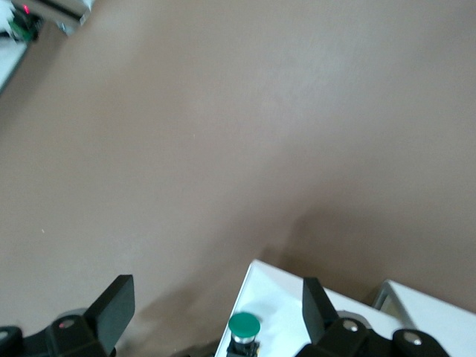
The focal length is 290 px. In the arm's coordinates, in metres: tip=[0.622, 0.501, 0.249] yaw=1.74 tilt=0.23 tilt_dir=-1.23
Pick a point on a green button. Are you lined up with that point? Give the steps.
Green button: pixel (243, 323)
Spot straight below the gripper: (270, 194)
Offset right in the picture ≈ -0.022 m
Offset up in the picture ≈ -0.142 m
Picture right, in the arm's axes = (cos(yaw), sin(yaw)) = (cos(1.74), sin(1.74)) = (-0.168, 0.986)
Picture up, in the arm's axes = (-sin(yaw), cos(yaw)) = (-0.986, -0.168)
Move = offset right × picture right + offset up × picture up = -0.022 × (-0.168, 0.986) + (-0.142) × (-0.986, -0.168) = (0.144, 0.002) m
Goal = tip + move = (0.622, 0.501) + (0.144, 0.002) = (0.766, 0.503) m
Length of the move = √(0.144² + 0.002²) = 0.144 m
Lined up (within 0.02 m)? 0.144 ≥ 0.02, so no
